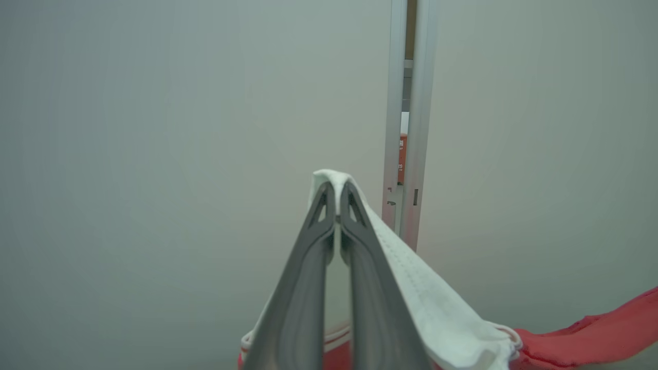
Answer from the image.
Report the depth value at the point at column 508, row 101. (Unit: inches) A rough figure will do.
around 19 inches
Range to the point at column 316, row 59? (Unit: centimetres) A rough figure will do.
around 45 centimetres
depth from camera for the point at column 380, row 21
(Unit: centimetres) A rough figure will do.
around 45 centimetres
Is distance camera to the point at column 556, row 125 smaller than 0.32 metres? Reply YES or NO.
NO
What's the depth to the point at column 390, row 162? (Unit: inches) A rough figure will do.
around 20 inches
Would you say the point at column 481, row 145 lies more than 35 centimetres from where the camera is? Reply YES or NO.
YES
